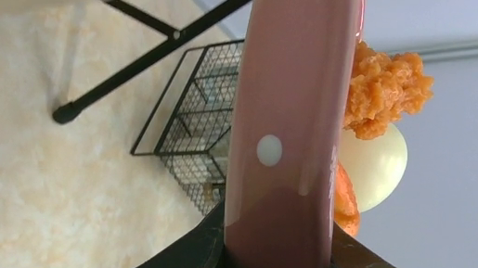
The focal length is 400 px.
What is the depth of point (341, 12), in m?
0.081
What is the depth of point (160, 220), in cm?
56.8
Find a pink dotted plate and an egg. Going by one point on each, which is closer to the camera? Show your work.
Pink dotted plate: at (308, 5), depth ≈ 8.3 cm
Egg: at (374, 158), depth ≈ 22.0 cm
Compare the depths: 8.3 < 22.0
Answer: pink dotted plate
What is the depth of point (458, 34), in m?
0.827
